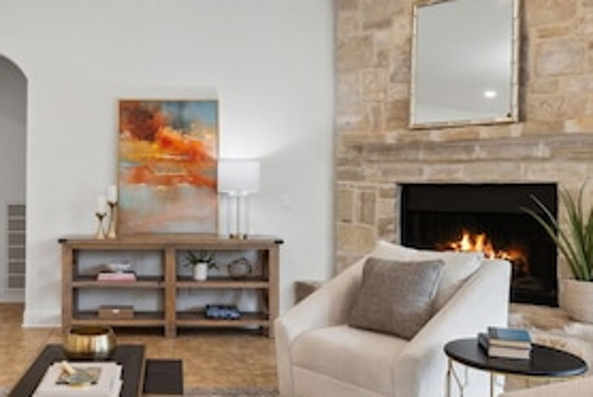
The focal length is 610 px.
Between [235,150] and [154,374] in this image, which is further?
[235,150]

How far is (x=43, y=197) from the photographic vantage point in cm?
478

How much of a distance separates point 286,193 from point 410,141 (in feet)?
3.59

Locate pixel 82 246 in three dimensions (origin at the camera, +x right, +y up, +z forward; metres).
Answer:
(-1.67, -0.37, 4.50)

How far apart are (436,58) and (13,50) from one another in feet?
10.8

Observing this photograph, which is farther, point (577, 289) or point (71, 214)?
point (71, 214)

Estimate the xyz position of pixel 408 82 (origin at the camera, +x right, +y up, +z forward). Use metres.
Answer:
(0.78, 0.87, 4.84)

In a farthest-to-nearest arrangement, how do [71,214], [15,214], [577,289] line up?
[15,214]
[71,214]
[577,289]

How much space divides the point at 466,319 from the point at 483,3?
2528 mm

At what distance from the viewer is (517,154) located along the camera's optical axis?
4444 mm

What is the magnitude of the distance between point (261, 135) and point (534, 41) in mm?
2041

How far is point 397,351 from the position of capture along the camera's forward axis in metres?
2.86

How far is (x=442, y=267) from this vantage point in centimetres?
323

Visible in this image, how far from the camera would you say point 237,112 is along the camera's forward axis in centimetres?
513

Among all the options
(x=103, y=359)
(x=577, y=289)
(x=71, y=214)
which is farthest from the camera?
(x=71, y=214)

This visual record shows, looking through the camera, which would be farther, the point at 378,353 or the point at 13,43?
the point at 13,43

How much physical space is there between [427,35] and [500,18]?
49 centimetres

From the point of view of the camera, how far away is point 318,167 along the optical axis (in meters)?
5.26

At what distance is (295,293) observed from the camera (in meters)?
5.17

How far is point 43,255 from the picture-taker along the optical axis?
4766 mm

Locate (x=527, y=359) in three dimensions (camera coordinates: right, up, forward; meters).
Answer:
(0.82, -0.59, 2.46)

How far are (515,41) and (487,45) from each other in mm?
173

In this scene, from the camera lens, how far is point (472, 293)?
9.74ft
